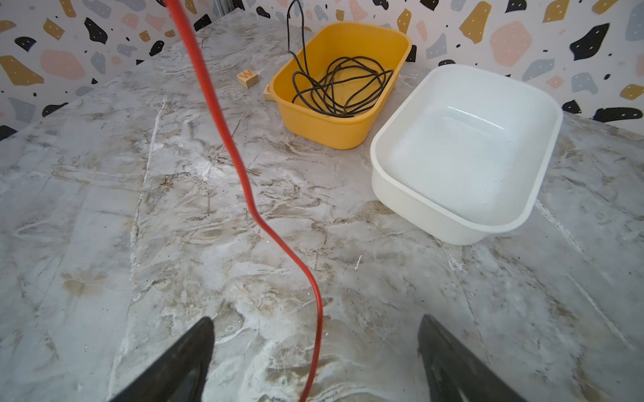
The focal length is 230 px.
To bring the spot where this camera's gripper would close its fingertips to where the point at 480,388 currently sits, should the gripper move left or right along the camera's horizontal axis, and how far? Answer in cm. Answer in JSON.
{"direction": "right", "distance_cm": 4.5}

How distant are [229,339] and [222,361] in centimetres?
1.7

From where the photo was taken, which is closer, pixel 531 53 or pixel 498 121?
pixel 498 121

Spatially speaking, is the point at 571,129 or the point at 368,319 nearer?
the point at 368,319

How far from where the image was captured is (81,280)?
26.4 centimetres

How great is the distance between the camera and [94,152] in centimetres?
37.1

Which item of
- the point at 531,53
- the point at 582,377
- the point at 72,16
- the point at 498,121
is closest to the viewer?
the point at 582,377

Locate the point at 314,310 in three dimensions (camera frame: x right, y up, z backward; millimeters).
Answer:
(-2, -109, -235)

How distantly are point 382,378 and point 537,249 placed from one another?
0.220m

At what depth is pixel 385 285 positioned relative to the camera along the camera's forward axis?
9.62 inches

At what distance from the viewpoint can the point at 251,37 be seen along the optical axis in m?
0.543

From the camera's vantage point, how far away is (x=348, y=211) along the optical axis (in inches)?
11.50

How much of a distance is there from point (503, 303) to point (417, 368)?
11.1 cm

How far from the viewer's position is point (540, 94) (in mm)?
294

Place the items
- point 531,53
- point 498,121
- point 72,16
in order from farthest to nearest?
point 72,16, point 531,53, point 498,121

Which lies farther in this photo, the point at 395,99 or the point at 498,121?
the point at 395,99

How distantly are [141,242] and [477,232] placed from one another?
1.231 ft

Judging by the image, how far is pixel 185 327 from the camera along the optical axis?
0.233 meters

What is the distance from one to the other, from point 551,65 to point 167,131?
2.083 feet

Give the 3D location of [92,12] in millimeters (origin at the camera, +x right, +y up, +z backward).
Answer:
(-461, 359, -467)

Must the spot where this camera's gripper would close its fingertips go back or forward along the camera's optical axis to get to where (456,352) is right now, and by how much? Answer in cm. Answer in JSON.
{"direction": "back", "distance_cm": 2.2}

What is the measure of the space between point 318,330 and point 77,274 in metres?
0.290

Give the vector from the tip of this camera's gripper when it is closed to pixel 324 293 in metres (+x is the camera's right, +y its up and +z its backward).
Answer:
(0.010, -0.045, -0.149)

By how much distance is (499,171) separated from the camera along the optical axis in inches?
12.14

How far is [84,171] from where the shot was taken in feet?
1.150

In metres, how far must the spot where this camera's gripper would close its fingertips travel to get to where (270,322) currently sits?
0.161

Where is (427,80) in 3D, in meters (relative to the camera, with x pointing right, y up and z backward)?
(0.156, 0.156, -0.318)
